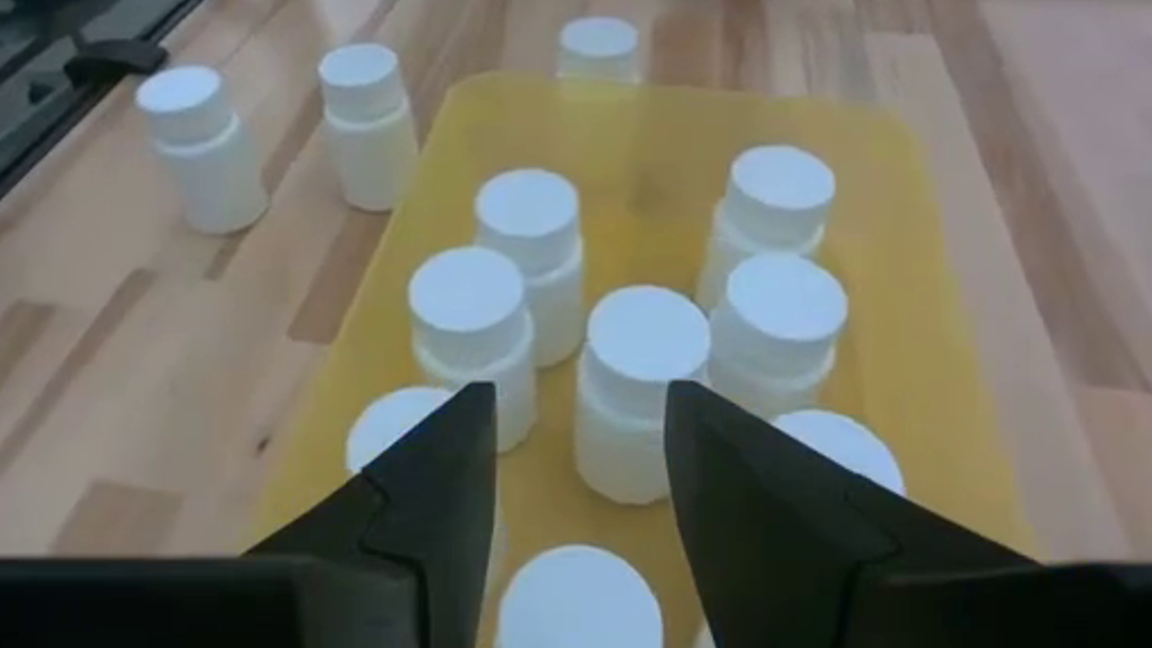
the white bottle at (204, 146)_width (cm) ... 3.5
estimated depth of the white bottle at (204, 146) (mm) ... 320
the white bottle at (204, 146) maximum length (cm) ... 7.7
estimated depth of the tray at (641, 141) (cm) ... 32.5
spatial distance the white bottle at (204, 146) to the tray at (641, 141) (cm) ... 19.1
